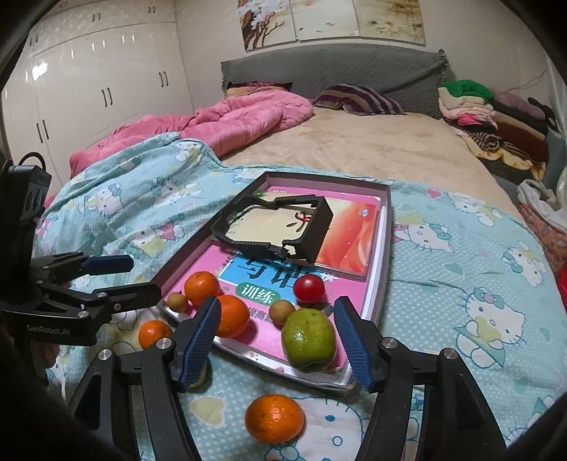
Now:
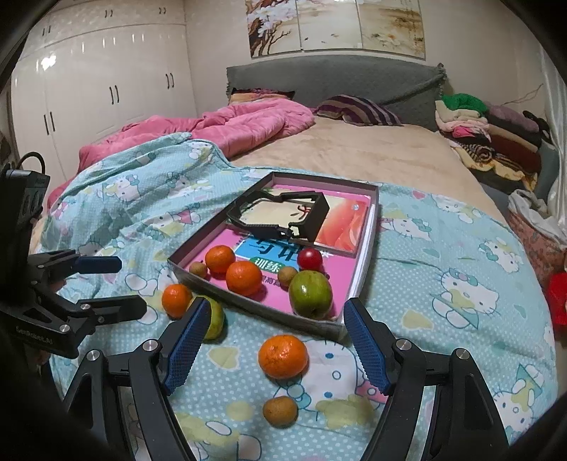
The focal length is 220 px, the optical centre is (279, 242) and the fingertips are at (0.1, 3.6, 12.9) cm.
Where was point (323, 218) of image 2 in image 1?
[325, 229]
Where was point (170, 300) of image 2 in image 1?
[146, 342]
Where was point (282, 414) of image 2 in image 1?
out of view
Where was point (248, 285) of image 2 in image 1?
[234, 325]
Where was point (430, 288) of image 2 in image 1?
[454, 318]
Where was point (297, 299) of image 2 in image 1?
[291, 352]
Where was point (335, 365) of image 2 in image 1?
[336, 429]
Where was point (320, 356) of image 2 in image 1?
[319, 418]
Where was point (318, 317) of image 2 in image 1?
[318, 371]
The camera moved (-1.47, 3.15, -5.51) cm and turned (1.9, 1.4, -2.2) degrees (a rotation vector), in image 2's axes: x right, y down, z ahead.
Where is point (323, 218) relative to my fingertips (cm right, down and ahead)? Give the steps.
Same point in image 1: (325, 229)
Lens distortion: small
Corrected for the turn = (325, 229) rotated by (-1.9, -1.4, 2.2) degrees = (320, 238)
Disparity in y = 238 - 218 = 20 px
Pixels from centre = 238 - 242 = -4 px
Depth = (focal length · move down - pixels from centre · move ahead) / disparity = (220 · 3.15 - (-4) · (-5.51)) / 20 = (693 - 22.04) / 20 = 670.96 / 20 = 33.5 cm
Right of the camera ≈ 6.8 cm
Down from the camera ≈ -3.8 cm
From the fingertips = (right, down, depth) - fingertips = (6.8, -3.8, 33.5) - (0.1, 3.6, 12.9) = (6.7, -7.4, 20.6) cm
Would the fingertips close on that exact spot? no
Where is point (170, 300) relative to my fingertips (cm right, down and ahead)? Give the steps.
Same point in image 1: (146, 342)
Lens distortion: too large to triangulate
Depth by eye ≈ 21.7 cm
Right of the camera ≈ -12.2 cm
Down from the camera ≈ 6.5 cm
From the fingertips = (right, down, depth) - fingertips = (-12.2, 6.5, 21.7) - (0.1, 3.6, 12.9) = (-12.3, 2.9, 8.8) cm
Would the fingertips close on that exact spot? no
